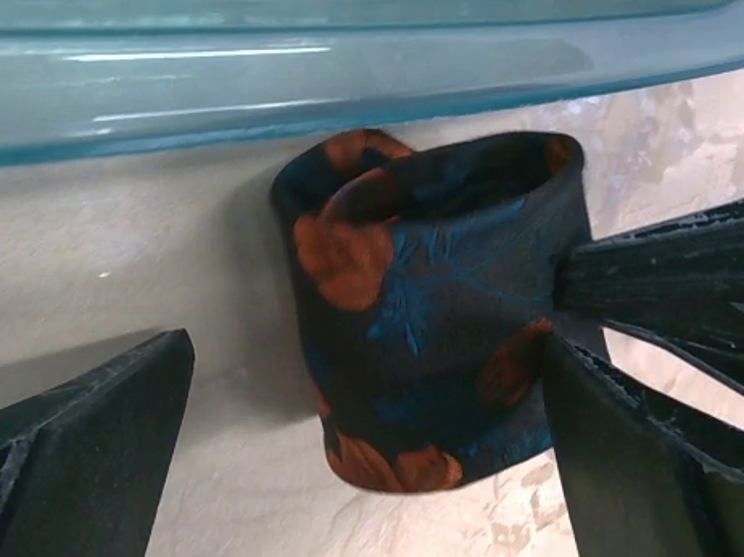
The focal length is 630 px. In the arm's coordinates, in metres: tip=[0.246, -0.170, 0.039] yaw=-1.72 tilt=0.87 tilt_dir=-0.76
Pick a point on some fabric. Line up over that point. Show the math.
Fabric: pixel (425, 255)
Where the gripper would land: (363, 347)
Error right in the picture ≈ -0.001 m
Error up in the picture ≈ 0.025 m
Picture right, in the arm's axes = (cos(yaw), sin(yaw)) = (cos(-1.72), sin(-1.72)) = (-0.149, -0.989)
Picture up, in the arm's axes = (-sin(yaw), cos(yaw)) = (0.989, -0.149)
Move = error right × picture right + error up × picture up = -0.001 × (-0.149, -0.989) + 0.025 × (0.989, -0.149) = (0.025, -0.003) m
Target = tip + move = (0.246, -0.170) + (0.025, -0.003) = (0.271, -0.173) m
Distance to move = √(0.025² + (-0.003)²) = 0.025 m
Lined up before moving (within 0.02 m)? 0.025 ≥ 0.02, so no
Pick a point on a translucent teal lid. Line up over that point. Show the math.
Translucent teal lid: pixel (74, 4)
Where the gripper would land: (363, 347)
Error right in the picture ≈ -0.053 m
Error up in the picture ≈ 0.076 m
Picture right, in the arm's axes = (cos(yaw), sin(yaw)) = (cos(-1.72), sin(-1.72)) = (-0.149, -0.989)
Picture up, in the arm's axes = (-sin(yaw), cos(yaw)) = (0.989, -0.149)
Move = error right × picture right + error up × picture up = -0.053 × (-0.149, -0.989) + 0.076 × (0.989, -0.149) = (0.083, 0.041) m
Target = tip + move = (0.246, -0.170) + (0.083, 0.041) = (0.329, -0.129) m
Distance to move = √(0.083² + 0.041²) = 0.093 m
Lined up before moving (within 0.02 m)? 0.093 ≥ 0.02, so no
